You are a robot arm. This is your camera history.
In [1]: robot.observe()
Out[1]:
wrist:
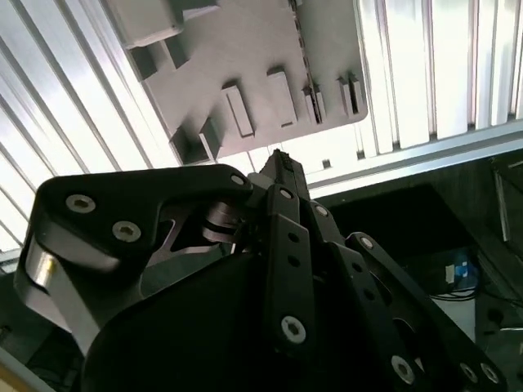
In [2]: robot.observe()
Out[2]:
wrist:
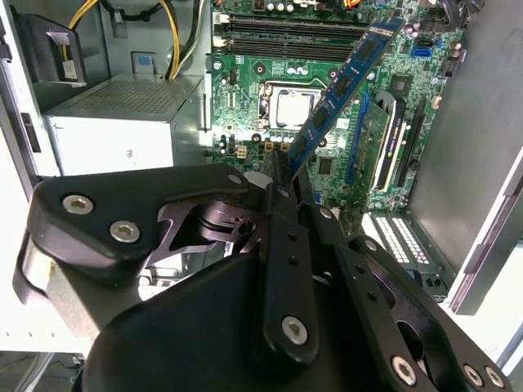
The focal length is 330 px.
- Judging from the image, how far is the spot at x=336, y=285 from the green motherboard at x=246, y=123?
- 11.2 inches
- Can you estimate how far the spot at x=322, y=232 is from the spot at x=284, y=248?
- 1.0 inches
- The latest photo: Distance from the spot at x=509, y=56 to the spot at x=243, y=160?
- 10.3 inches
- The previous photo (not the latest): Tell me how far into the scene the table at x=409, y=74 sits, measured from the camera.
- 12.5 inches
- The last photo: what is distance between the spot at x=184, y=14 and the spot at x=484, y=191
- 12.5 inches
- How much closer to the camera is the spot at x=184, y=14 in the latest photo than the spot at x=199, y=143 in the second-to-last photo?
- 2.0 inches
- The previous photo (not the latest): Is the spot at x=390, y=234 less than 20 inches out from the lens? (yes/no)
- no
